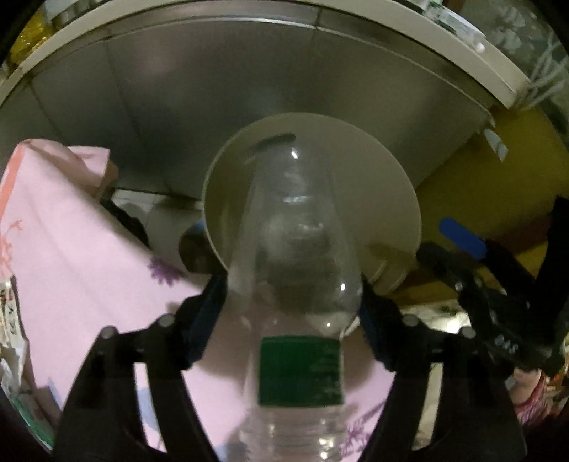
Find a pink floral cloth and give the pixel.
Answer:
(82, 256)

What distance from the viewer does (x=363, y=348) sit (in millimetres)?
127

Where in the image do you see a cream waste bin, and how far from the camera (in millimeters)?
[384, 185], 243 millimeters

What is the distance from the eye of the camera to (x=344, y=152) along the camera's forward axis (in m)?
0.27

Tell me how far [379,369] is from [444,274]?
8.3 cm

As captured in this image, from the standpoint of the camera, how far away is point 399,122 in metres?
0.34

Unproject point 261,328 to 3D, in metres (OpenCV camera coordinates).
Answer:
(-0.010, 0.042, 0.082)

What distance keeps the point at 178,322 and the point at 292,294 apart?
1.91 inches

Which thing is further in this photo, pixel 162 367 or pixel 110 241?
pixel 110 241

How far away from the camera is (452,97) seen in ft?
0.84

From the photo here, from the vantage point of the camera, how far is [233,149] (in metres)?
0.21

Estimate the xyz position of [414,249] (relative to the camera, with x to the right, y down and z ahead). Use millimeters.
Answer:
(123, 24, 185)

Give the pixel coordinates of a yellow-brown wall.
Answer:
[480, 178]

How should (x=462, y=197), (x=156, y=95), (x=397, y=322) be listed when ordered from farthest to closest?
(x=462, y=197) > (x=156, y=95) > (x=397, y=322)

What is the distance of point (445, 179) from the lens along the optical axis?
43.0 cm

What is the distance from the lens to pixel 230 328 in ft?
0.38

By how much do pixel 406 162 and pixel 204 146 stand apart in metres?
0.47

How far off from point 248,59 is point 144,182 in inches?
22.52

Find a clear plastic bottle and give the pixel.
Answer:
(295,270)

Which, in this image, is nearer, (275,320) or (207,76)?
(275,320)

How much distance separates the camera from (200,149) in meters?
0.48
